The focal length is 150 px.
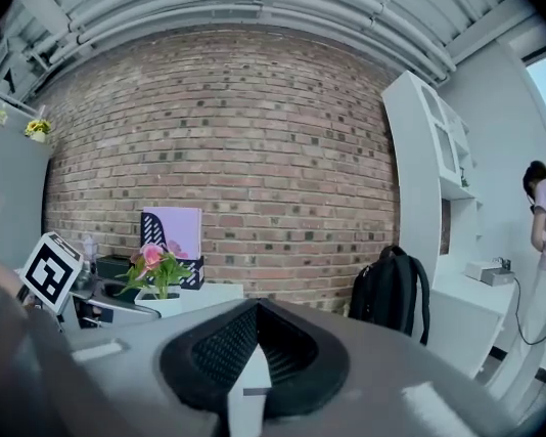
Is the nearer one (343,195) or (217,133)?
(217,133)

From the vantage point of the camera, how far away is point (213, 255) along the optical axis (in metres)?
0.63

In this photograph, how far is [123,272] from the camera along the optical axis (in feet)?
1.44

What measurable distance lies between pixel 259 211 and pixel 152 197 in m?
0.49

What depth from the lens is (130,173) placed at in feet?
1.82

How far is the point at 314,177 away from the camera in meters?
0.72

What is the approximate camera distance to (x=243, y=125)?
658mm

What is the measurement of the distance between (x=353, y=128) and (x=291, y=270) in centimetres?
84.3

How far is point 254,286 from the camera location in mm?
659

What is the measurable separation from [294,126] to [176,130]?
57.6 cm

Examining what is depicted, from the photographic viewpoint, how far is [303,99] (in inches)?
28.33

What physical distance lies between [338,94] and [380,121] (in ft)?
1.08

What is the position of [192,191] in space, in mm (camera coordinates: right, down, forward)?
(-347, -118, 614)

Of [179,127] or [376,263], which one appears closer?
[376,263]

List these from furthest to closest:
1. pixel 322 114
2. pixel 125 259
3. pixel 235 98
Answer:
pixel 322 114 → pixel 235 98 → pixel 125 259

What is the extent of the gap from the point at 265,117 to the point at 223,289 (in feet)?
2.65

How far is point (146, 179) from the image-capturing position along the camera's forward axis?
572 mm

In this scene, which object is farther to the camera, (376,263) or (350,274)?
(350,274)

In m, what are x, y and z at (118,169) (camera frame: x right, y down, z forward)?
(-0.764, -0.254, 0.538)

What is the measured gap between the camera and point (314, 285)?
2.343ft

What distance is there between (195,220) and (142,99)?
788mm

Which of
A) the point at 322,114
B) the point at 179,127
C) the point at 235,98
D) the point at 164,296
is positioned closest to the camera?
the point at 164,296

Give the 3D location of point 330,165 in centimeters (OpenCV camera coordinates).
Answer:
(29.0, -26.4, 73.6)
